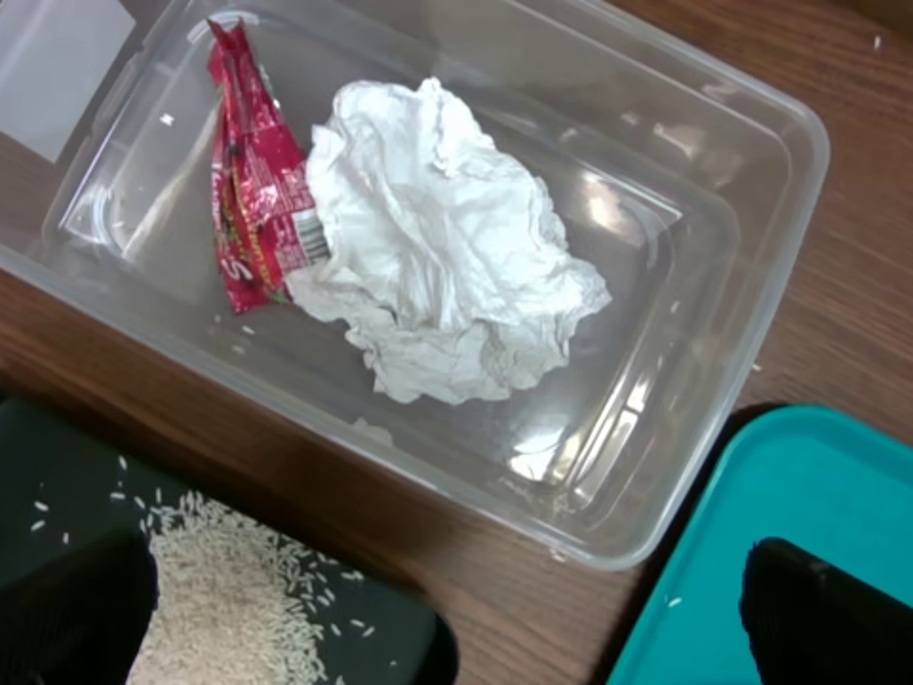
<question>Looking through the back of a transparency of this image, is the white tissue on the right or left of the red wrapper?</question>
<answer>Left.</answer>
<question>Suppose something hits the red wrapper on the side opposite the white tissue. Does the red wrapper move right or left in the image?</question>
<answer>Right.</answer>
